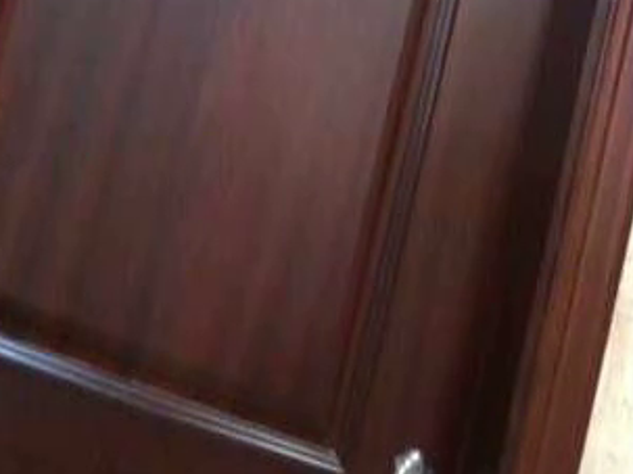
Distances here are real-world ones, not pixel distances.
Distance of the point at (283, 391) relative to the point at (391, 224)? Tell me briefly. Around 17.0 cm, point to point.
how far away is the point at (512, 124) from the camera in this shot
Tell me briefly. 73.5 cm, roughly.
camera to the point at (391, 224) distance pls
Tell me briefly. I'd say 71.3 cm.
